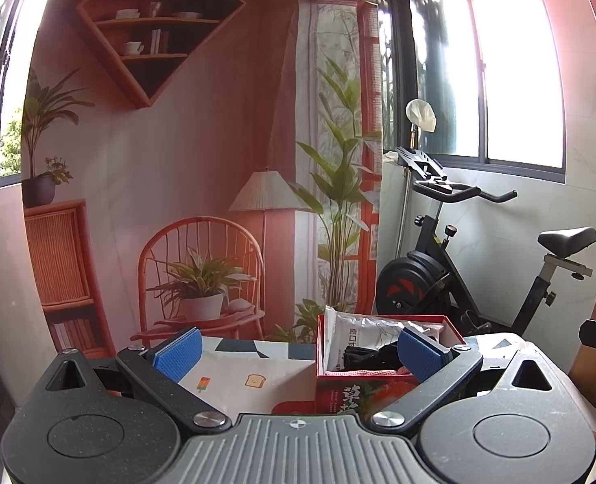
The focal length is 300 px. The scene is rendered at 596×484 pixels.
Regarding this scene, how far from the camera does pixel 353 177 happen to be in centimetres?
109.5

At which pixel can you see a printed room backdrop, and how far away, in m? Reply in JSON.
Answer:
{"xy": [162, 186], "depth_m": 0.790}

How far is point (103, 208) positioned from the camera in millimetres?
714

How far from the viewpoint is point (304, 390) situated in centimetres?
59.6

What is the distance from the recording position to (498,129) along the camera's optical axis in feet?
4.169

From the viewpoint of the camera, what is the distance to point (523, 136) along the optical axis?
1.154 metres

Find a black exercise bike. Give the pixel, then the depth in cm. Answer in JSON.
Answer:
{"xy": [447, 268], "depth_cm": 121.9}

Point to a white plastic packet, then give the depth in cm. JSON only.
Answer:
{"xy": [345, 341], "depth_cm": 61.7}

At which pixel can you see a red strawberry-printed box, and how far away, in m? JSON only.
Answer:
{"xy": [345, 398], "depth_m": 0.459}

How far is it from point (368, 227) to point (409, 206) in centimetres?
63.8

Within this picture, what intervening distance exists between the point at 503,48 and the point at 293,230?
1.517 meters

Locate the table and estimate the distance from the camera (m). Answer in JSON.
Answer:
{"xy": [239, 373], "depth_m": 0.646}

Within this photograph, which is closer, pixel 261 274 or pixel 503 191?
pixel 261 274

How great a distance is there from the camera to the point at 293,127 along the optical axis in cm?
94.3

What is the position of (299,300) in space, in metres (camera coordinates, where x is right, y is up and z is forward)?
(0.004, -0.215, 1.100)

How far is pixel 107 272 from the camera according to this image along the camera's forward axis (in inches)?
29.57

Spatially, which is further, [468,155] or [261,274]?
[468,155]

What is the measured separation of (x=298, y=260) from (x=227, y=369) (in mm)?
495

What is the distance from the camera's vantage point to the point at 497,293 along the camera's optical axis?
48.22 inches

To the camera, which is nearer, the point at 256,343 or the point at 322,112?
the point at 256,343

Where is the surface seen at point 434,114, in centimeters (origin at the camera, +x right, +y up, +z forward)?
(82.9, 78.8, 161.6)

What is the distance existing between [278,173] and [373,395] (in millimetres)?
715
